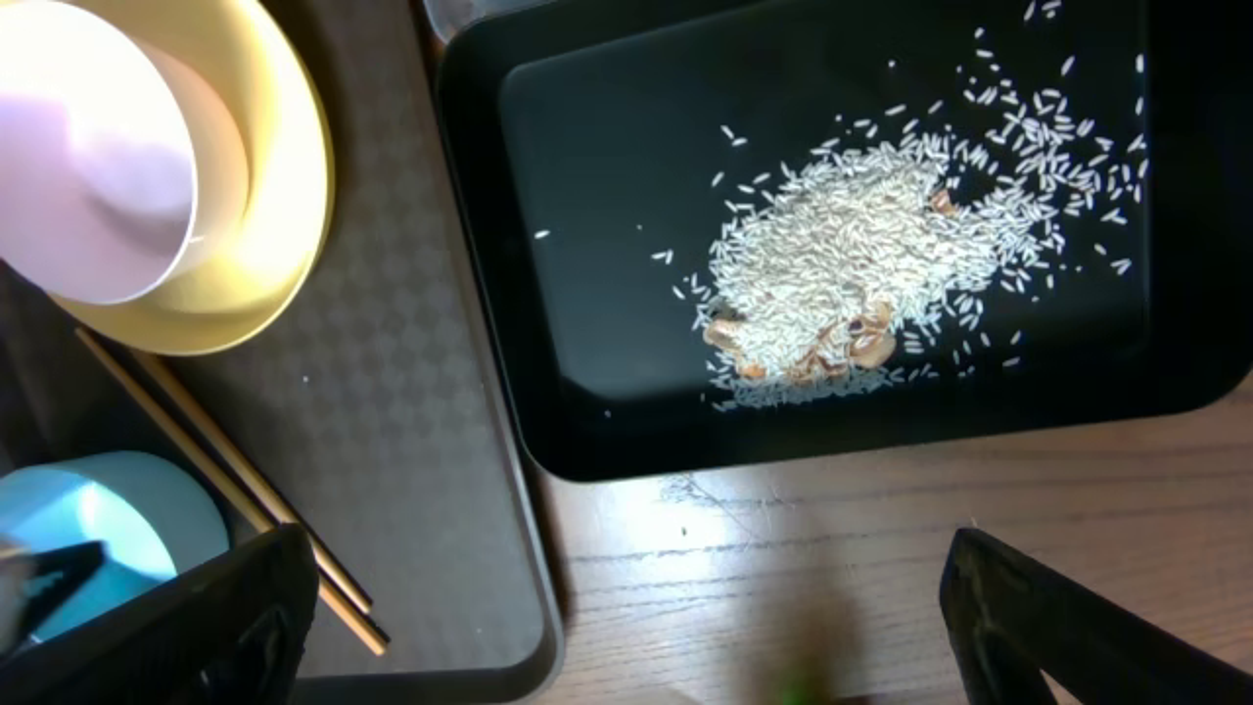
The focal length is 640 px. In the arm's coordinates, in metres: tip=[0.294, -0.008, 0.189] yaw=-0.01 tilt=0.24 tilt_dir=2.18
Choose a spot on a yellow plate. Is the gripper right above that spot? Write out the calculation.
Yellow plate: at (210, 306)
Going straight down, the gripper lands at: (687, 327)
Error right in the image: about -0.240 m
Error up in the image: about 0.005 m
Image right, in the arm's axes = (cos(yaw), sin(yaw)) = (cos(-0.01), sin(-0.01)) = (1.000, -0.010)
Image up, in the arm's axes = (-sin(yaw), cos(yaw)) = (0.010, 1.000)
Move = error right * image right + error up * image up = -0.240 * (1.000, -0.010) + 0.005 * (0.010, 1.000) = (-0.240, 0.007) m
Target = tip + move = (0.294, -0.008) + (-0.240, 0.007) = (0.054, -0.001) m
Length of the move = sqrt((-0.240)^2 + 0.007^2) = 0.240 m
Lined up (within 0.02 m)? 0.240 >= 0.02, so no
